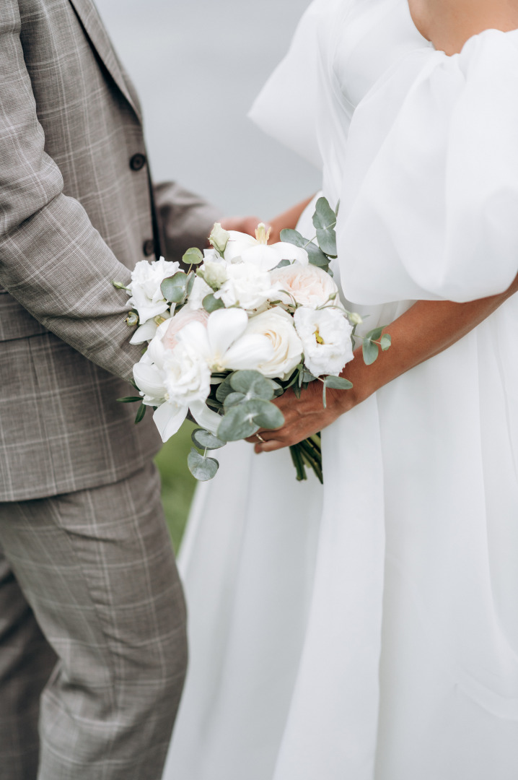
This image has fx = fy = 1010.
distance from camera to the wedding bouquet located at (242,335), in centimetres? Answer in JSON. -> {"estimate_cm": 107.3}
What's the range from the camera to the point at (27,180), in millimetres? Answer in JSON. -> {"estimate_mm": 1124}
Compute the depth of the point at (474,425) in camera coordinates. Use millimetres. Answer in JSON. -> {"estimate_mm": 1176}
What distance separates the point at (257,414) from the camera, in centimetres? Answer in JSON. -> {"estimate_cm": 104.4}
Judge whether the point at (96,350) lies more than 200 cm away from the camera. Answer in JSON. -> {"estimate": false}
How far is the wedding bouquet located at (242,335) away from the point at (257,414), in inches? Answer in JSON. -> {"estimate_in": 3.5}
